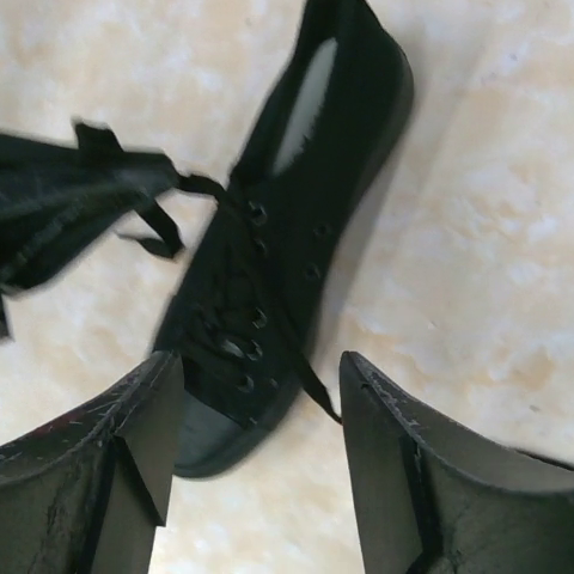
- How far to the left or right of where the gripper is pointing is the shoe at (239, 317)? [cm] Number only. Use signs: + is right.
= -1.1
